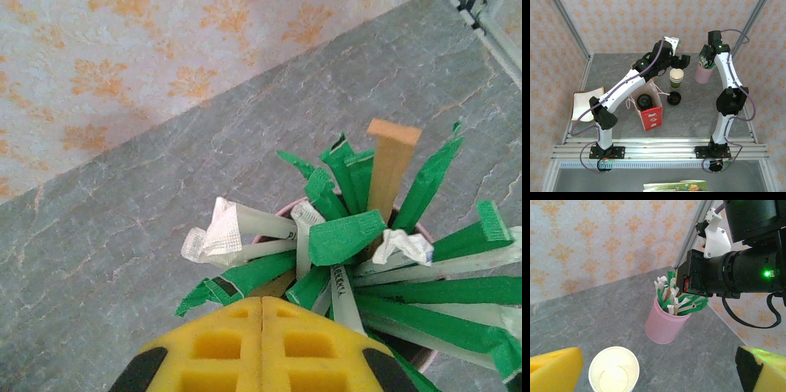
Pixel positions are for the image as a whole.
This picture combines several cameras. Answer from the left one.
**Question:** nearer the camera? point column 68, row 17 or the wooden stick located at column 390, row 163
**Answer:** wooden stick located at column 390, row 163

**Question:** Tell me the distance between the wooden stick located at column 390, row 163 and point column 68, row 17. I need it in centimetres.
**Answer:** 27

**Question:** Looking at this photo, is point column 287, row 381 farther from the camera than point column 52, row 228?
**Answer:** No

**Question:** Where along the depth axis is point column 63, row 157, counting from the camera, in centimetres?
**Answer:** 39

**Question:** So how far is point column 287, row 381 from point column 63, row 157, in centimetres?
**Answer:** 42

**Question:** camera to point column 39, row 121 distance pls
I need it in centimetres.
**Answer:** 33

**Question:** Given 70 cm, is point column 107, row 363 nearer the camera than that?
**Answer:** Yes

